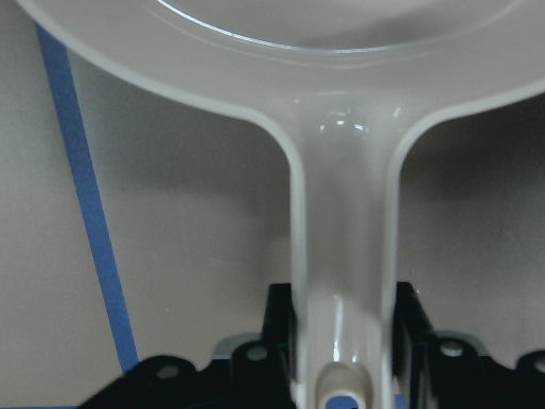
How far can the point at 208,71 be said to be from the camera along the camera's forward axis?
162 millimetres

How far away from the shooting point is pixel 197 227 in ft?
0.71

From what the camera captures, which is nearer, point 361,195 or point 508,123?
point 361,195

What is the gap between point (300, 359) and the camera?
147mm

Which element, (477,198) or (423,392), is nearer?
(423,392)

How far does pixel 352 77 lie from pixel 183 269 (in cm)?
11.4

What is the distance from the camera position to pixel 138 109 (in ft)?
0.66

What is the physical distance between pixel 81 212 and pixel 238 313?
0.08m

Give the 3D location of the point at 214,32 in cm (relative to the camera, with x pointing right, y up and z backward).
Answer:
(-2.1, 6.4, -18.4)

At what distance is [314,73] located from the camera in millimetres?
175

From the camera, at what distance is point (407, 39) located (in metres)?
0.18

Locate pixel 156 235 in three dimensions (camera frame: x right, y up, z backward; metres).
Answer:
(-0.050, -0.014, -0.221)

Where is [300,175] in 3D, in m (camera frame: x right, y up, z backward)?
(0.008, 0.008, -0.143)

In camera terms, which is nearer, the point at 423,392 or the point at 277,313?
the point at 423,392

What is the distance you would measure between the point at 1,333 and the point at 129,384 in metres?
0.18

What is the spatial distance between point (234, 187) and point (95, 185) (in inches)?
2.31

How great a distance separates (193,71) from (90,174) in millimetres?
80

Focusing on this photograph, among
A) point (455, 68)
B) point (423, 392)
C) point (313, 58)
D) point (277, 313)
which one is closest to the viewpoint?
point (423, 392)

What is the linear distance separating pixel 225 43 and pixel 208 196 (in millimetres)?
64

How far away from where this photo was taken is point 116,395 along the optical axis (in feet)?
0.32

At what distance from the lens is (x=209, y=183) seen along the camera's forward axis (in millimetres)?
210

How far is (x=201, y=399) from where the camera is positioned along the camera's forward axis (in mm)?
105

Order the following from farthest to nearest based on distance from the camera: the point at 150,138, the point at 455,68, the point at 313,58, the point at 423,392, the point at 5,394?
1. the point at 5,394
2. the point at 150,138
3. the point at 313,58
4. the point at 455,68
5. the point at 423,392
